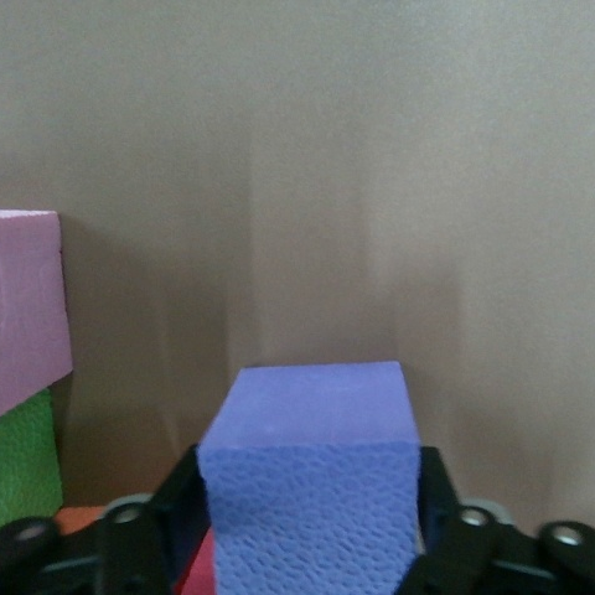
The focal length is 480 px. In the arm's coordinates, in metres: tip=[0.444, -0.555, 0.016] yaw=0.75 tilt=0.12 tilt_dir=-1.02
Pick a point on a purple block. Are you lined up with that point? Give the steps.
Purple block: pixel (310, 490)
Where the gripper would land: (313, 484)
Error right in the image ≈ 0.003 m
Error up in the image ≈ 0.021 m
Image right, in the arm's axes = (cos(yaw), sin(yaw)) = (cos(0.75), sin(0.75)) = (0.732, 0.682)
Image up, in the arm's axes = (-sin(yaw), cos(yaw)) = (-0.682, 0.732)
Move = error right × image right + error up × image up = 0.003 × (0.732, 0.682) + 0.021 × (-0.682, 0.732) = (-0.012, 0.017) m
Goal = tip + move = (0.444, -0.555) + (-0.012, 0.017) = (0.432, -0.538) m
Length of the move = √((-0.012)² + 0.017²) = 0.021 m
Lined up (within 0.02 m)? 0.021 ≥ 0.02, so no
